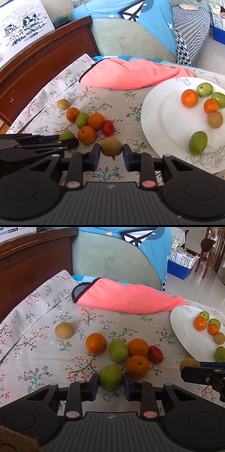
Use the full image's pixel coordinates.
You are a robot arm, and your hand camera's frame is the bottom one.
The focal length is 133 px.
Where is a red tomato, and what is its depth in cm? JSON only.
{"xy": [155, 355], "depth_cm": 18.6}
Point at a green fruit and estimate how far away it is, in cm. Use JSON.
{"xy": [110, 377], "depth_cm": 14.0}
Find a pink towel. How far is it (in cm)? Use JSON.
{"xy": [126, 299], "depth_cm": 27.0}
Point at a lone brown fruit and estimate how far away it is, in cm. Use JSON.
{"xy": [64, 330], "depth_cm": 19.9}
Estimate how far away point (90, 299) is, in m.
0.26
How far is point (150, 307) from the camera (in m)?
0.27
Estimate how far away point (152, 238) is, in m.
0.27
